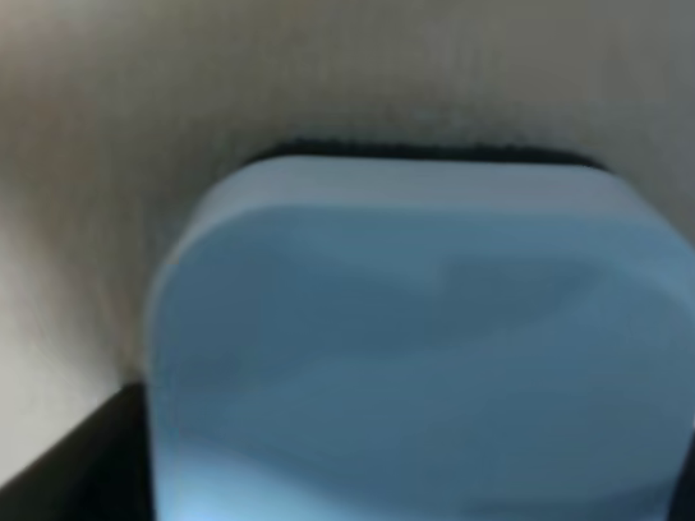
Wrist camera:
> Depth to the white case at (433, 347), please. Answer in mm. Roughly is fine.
74
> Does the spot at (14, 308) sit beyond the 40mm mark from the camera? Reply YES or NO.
YES
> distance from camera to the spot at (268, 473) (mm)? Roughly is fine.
82
